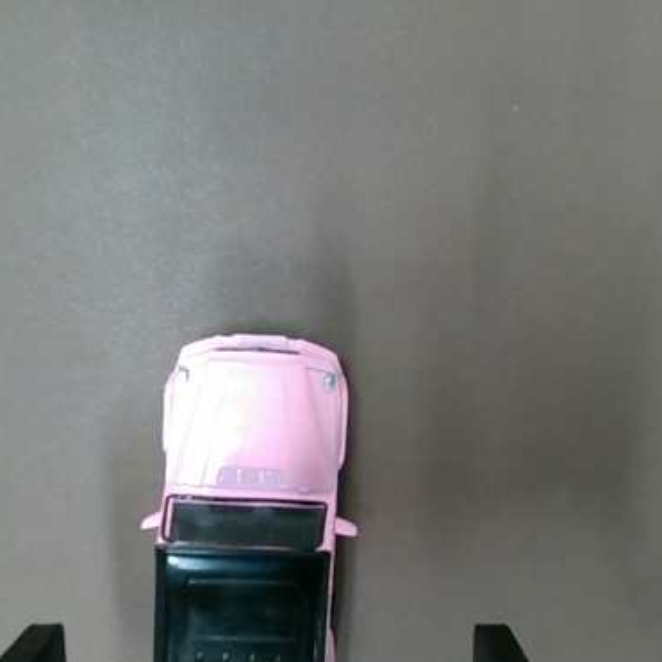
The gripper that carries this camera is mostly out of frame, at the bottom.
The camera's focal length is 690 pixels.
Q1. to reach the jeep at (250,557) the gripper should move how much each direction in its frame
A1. Left 0.5 centimeters; up 1.9 centimeters; forward 0.3 centimeters

